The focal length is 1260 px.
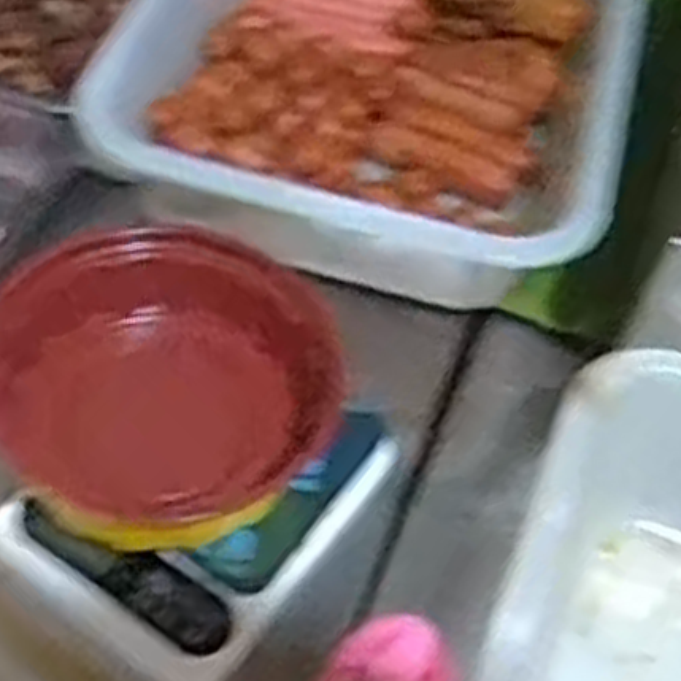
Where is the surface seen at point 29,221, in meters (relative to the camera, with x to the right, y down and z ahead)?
(-0.192, -0.073, 0.761)

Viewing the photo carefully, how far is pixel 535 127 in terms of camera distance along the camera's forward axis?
82.4 centimetres

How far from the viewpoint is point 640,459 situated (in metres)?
0.648

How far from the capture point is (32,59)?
83.1cm

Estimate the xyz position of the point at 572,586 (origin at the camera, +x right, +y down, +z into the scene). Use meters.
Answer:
(0.116, 0.123, 0.660)

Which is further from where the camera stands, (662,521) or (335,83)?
(335,83)

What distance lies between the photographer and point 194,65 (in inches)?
32.17

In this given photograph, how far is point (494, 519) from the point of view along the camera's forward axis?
0.713m

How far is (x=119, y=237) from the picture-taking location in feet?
2.086

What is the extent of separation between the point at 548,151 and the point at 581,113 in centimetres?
3.2

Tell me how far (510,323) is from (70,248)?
0.273 metres

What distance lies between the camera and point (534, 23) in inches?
34.25

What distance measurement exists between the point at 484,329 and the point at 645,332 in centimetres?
13.0

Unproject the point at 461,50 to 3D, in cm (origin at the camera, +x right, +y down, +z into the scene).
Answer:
(8.3, -20.2, 87.2)

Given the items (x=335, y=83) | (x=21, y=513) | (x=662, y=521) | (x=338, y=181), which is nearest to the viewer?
(x=21, y=513)

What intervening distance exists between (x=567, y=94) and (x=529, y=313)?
0.530ft

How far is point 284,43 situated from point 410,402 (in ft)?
0.899

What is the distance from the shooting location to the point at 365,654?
0.583m

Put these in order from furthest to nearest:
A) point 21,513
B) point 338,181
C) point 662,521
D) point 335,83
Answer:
point 335,83
point 338,181
point 662,521
point 21,513

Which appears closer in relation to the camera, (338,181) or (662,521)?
(662,521)

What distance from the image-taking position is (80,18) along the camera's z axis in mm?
865

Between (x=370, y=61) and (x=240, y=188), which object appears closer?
(x=240, y=188)

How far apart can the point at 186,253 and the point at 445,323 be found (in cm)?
18.3
